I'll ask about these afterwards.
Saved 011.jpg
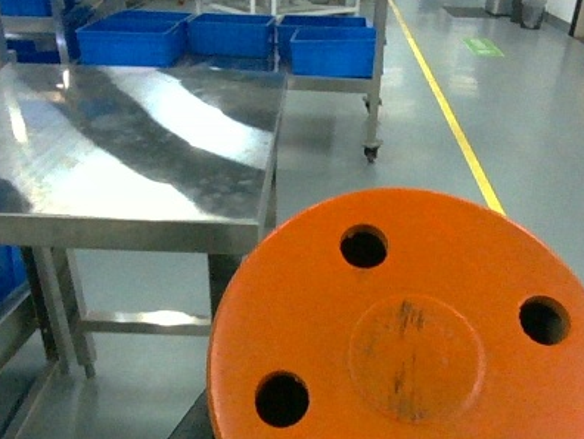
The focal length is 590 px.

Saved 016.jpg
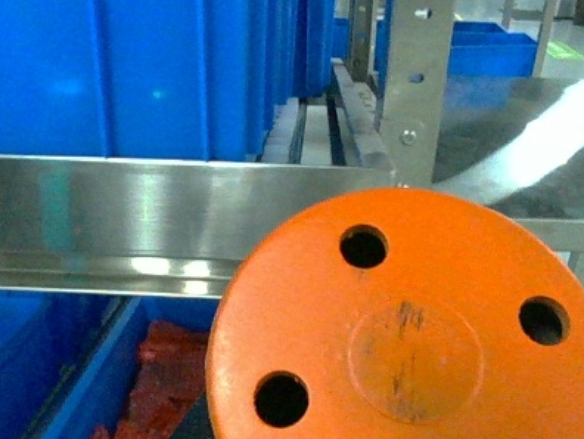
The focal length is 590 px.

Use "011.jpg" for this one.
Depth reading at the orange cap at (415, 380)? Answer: 2.5 in
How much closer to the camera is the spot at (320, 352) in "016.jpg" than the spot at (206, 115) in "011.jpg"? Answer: 34.2 in
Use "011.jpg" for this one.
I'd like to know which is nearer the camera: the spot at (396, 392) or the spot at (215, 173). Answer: the spot at (396, 392)
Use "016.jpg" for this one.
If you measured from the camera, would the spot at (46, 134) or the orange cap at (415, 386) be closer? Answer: the orange cap at (415, 386)
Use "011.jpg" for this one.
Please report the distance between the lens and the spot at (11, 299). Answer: 54.7 in
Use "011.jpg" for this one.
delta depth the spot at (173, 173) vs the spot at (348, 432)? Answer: 26.4 in
